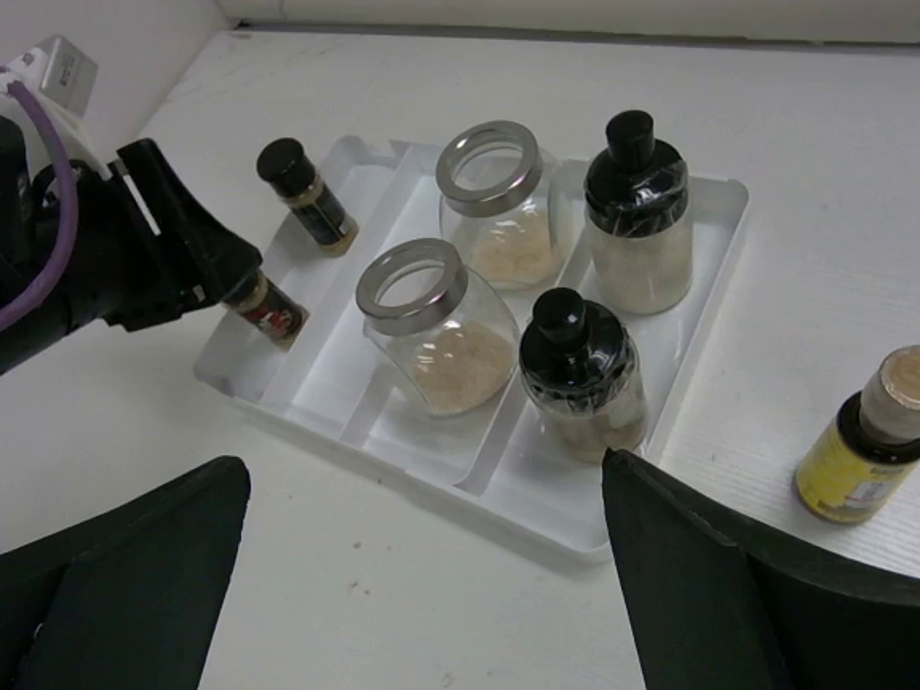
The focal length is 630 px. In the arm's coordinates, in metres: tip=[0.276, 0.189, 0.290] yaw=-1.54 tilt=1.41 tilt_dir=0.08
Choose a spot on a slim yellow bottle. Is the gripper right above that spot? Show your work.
Slim yellow bottle: at (880, 435)
Going straight down, the gripper lands at: (585, 635)
Offset right in the image ≈ 0.143 m
Offset up in the image ≈ 0.049 m
Image right, in the arm's axes = (cos(yaw), sin(yaw)) = (cos(-1.54), sin(-1.54)) = (0.031, -1.000)
Image up, in the arm's axes = (-sin(yaw), cos(yaw)) = (1.000, 0.031)
Move = offset right × image right + offset up × image up = 0.143 × (0.031, -1.000) + 0.049 × (1.000, 0.031) = (0.053, -0.141) m
Target = tip + move = (0.276, 0.189) + (0.053, -0.141) = (0.329, 0.048) m
Length of the move = √(0.053² + (-0.141)²) = 0.151 m
Lined up (within 0.02 m)? 0.151 ≥ 0.02, so no
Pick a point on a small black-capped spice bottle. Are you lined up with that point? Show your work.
Small black-capped spice bottle: at (288, 171)
Going straight down, the gripper lands at: (585, 635)
Offset right in the image ≈ -0.164 m
Offset up in the image ≈ 0.319 m
Image right, in the arm's axes = (cos(yaw), sin(yaw)) = (cos(-1.54), sin(-1.54)) = (0.031, -1.000)
Image up, in the arm's axes = (-sin(yaw), cos(yaw)) = (1.000, 0.031)
Move = offset right × image right + offset up × image up = -0.164 × (0.031, -1.000) + 0.319 × (1.000, 0.031) = (0.314, 0.174) m
Target = tip + move = (0.276, 0.189) + (0.314, 0.174) = (0.590, 0.363) m
Length of the move = √(0.314² + 0.174²) = 0.359 m
Lined up (within 0.02 m)? 0.359 ≥ 0.02, so no
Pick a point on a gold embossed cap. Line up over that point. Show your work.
Gold embossed cap: at (909, 396)
Going straight down, the gripper lands at: (585, 635)
Offset right in the image ≈ 0.147 m
Offset up in the image ≈ 0.051 m
Image right, in the arm's axes = (cos(yaw), sin(yaw)) = (cos(-1.54), sin(-1.54)) = (0.031, -1.000)
Image up, in the arm's axes = (-sin(yaw), cos(yaw)) = (1.000, 0.031)
Move = offset right × image right + offset up × image up = 0.147 × (0.031, -1.000) + 0.051 × (1.000, 0.031) = (0.056, -0.145) m
Target = tip + move = (0.276, 0.189) + (0.056, -0.145) = (0.332, 0.044) m
Length of the move = √(0.056² + (-0.145)²) = 0.155 m
Lined up to begin with (within 0.02 m)? 0.155 ≥ 0.02, so no
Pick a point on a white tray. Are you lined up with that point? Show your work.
White tray: at (491, 459)
Going straight down, the gripper lands at: (585, 635)
Offset right in the image ≈ -0.047 m
Offset up in the image ≈ 0.111 m
Image right, in the arm's axes = (cos(yaw), sin(yaw)) = (cos(-1.54), sin(-1.54)) = (0.031, -1.000)
Image up, in the arm's axes = (-sin(yaw), cos(yaw)) = (1.000, 0.031)
Move = offset right × image right + offset up × image up = -0.047 × (0.031, -1.000) + 0.111 × (1.000, 0.031) = (0.110, 0.050) m
Target = tip + move = (0.276, 0.189) + (0.110, 0.050) = (0.386, 0.239) m
Length of the move = √(0.110² + 0.050²) = 0.121 m
Lined up (within 0.02 m)? 0.121 ≥ 0.02, so no
